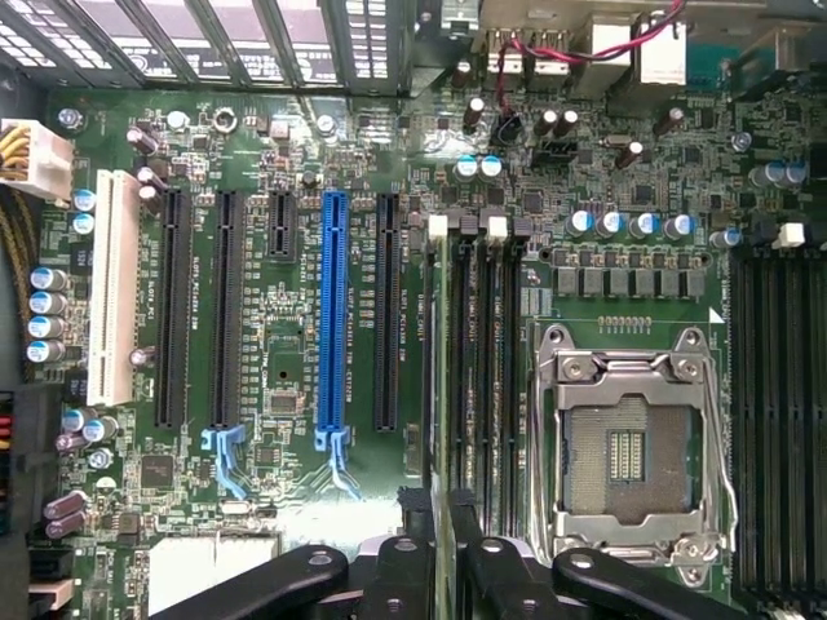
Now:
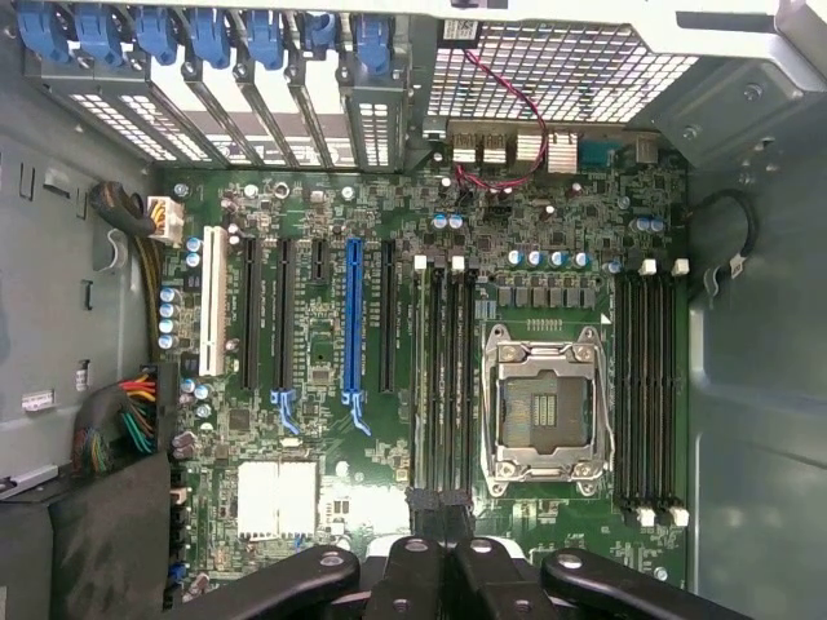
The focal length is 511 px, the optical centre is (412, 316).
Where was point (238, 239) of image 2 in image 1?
[154, 192]
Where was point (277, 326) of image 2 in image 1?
[215, 326]
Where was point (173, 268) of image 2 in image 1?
[57, 237]
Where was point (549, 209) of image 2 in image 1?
[635, 148]
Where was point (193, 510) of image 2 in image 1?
[82, 615]
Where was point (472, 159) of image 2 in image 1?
[517, 68]
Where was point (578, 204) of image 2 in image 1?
[673, 144]
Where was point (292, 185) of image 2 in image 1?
[242, 112]
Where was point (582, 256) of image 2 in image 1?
[683, 219]
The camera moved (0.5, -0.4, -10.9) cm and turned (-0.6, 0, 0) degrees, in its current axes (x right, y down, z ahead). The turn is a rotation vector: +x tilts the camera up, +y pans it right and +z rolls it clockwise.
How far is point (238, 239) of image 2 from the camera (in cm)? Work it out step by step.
Same point in image 1: (154, 192)
Lens distortion: small
With the camera's turn undone = (154, 192) rotated by (0.6, 0, 0) degrees = (153, 186)
Parallax in x = 153 - 238 = -85 px
Pixels from centre = 153 - 412 = -259 px
Depth = (focal length * move right - pixels from centre * move ahead) / parallax = (511 * 0.5 - (-259) * (-10.9)) / (-85) = (255.5 - 2823.1) / (-85) = -2567.6 / (-85) = 30.2 cm
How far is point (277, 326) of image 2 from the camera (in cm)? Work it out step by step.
Same point in image 1: (215, 326)
Lens distortion: small
With the camera's turn undone = (215, 326) rotated by (0.6, 0, 0) degrees = (215, 321)
Parallax in x = 215 - 277 = -62 px
Pixels from centre = 215 - 412 = -197 px
Depth = (focal length * move right - pixels from centre * move ahead) / parallax = (511 * 0.5 - (-197) * (-10.9)) / (-62) = (255.5 - 2147.3) / (-62) = -1891.8 / (-62) = 30.5 cm
